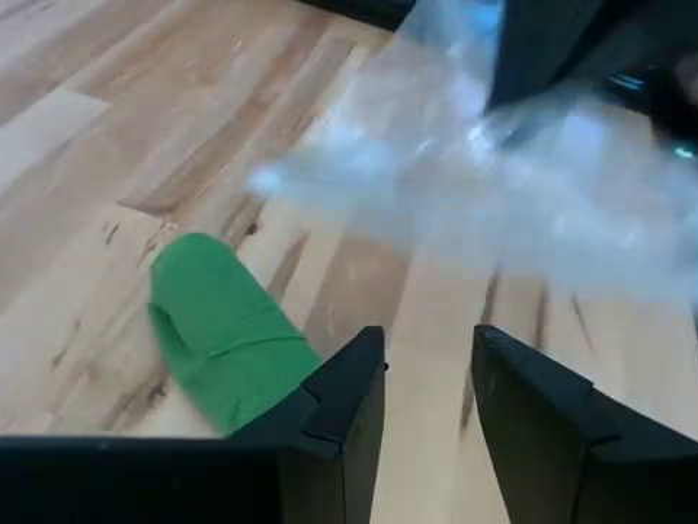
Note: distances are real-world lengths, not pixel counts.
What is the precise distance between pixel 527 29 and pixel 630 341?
0.658 feet

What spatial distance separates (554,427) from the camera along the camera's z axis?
0.062 m

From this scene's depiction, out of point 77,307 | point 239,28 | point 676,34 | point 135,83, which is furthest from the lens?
point 239,28

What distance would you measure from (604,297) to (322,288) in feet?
0.591

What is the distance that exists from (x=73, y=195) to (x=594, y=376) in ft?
1.026

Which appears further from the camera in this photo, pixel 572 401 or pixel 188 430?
pixel 188 430

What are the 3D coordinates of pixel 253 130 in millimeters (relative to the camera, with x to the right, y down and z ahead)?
(-67, -93, 338)

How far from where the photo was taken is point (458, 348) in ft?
0.828

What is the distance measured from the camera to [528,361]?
0.081 metres

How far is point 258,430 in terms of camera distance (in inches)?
2.43

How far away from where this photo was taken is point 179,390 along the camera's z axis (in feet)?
0.713

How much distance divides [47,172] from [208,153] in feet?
0.303

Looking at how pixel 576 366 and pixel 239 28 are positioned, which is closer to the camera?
pixel 576 366

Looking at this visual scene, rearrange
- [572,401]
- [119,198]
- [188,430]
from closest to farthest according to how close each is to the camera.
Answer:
[572,401] → [188,430] → [119,198]

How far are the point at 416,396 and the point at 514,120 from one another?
13.7 centimetres

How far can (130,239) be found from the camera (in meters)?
0.264

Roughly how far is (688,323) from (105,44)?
465 millimetres

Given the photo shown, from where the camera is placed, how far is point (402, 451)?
8.44 inches

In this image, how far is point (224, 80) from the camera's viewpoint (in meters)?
0.368

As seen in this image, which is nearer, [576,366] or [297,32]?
[576,366]

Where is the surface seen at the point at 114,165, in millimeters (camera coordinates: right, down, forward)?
(-144, -59, 296)

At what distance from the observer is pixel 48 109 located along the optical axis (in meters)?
0.318

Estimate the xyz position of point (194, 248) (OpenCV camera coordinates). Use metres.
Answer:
(-0.073, -0.006, 0.226)
